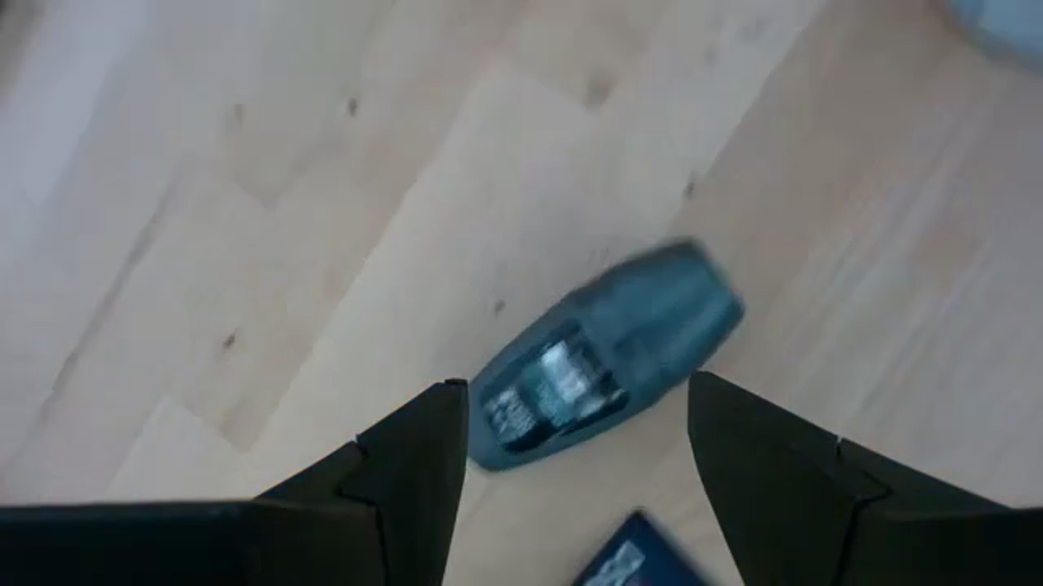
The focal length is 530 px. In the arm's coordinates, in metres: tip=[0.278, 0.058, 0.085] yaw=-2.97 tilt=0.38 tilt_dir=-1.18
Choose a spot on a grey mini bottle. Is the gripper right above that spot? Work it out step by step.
Grey mini bottle: pixel (607, 375)
Where the gripper would land: (574, 363)
Error right in the image ≈ 0.010 m
Error up in the image ≈ -0.004 m
Image right, in the arm's axes = (cos(yaw), sin(yaw)) = (cos(-2.97), sin(-2.97)) = (-0.985, -0.171)
Image up, in the arm's axes = (-sin(yaw), cos(yaw)) = (0.171, -0.985)
Move = error right × image right + error up × image up = 0.010 × (-0.985, -0.171) + (-0.004) × (0.171, -0.985) = (-0.011, 0.002) m
Target = tip + move = (0.278, 0.058) + (-0.011, 0.002) = (0.267, 0.060) m
Distance to move = √((-0.011)² + 0.002²) = 0.011 m
Lined up (within 0.02 m)? 0.011 < 0.02, so yes
